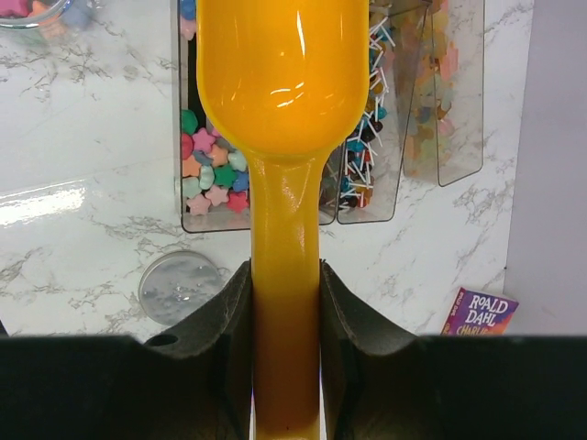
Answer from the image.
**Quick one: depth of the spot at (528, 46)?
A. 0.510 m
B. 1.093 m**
A

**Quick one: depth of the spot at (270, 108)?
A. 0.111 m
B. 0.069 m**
A

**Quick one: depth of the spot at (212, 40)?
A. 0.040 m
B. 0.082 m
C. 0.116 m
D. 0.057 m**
C

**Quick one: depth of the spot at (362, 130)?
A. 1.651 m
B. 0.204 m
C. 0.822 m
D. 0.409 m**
D

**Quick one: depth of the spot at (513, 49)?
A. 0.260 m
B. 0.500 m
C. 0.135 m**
B

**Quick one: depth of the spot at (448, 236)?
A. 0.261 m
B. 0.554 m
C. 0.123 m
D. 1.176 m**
B

